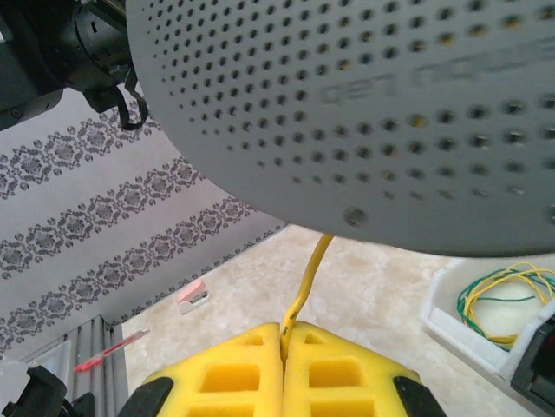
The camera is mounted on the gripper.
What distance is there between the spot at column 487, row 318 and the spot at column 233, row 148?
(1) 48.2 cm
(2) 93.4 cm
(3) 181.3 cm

1

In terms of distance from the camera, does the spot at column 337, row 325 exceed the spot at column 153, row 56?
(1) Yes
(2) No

1

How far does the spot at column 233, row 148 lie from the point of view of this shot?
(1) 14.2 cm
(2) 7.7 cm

2

